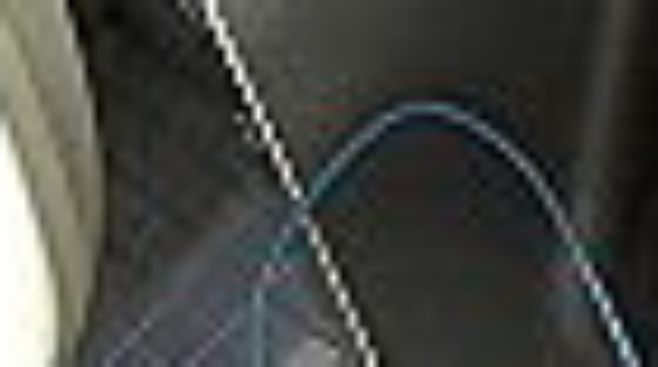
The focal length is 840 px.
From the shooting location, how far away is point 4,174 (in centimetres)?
18.4

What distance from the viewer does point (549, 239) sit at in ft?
1.081

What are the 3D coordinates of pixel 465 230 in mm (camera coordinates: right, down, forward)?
(53, 19, 326)

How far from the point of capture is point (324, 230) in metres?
0.320

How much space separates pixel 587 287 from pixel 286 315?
1.232 feet

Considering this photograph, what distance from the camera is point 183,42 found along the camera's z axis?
13.66 inches

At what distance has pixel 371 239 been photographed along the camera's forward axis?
32.4cm

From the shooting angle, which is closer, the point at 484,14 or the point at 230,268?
the point at 484,14

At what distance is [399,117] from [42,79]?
0.150 metres

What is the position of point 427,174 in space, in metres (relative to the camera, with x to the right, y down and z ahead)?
(0.038, -0.003, 0.321)

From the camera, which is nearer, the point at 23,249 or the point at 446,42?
the point at 23,249

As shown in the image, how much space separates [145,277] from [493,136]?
414 millimetres

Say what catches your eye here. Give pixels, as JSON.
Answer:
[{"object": "thin blue cable", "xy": [596, 296]}]

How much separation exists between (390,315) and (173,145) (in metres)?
0.353

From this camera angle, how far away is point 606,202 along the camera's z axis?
1.076 feet

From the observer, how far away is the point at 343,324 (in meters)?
0.331

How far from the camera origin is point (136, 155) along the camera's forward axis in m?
0.641

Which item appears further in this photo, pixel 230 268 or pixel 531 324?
pixel 230 268
